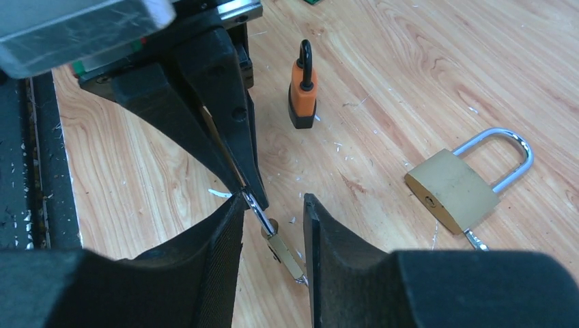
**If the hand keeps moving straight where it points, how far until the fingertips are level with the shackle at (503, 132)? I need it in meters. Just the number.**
0.106

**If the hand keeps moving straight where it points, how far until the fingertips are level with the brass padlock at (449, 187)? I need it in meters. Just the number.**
0.047

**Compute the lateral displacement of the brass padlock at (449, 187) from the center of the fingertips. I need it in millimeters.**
right: 128

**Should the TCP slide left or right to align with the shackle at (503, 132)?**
right

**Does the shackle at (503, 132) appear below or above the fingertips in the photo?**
above

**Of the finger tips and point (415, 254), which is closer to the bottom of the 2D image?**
point (415, 254)

